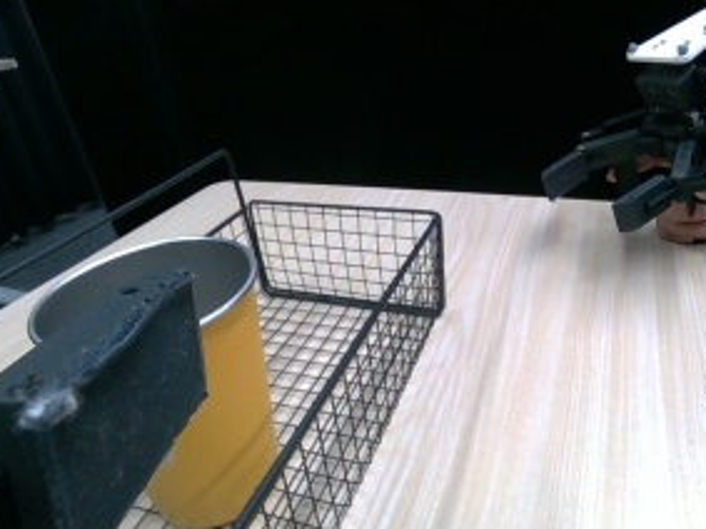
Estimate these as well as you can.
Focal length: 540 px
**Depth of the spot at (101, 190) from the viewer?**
1541 mm

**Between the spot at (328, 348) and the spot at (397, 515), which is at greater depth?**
the spot at (328, 348)

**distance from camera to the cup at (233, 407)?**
226 mm

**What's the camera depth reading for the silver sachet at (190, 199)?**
not in frame

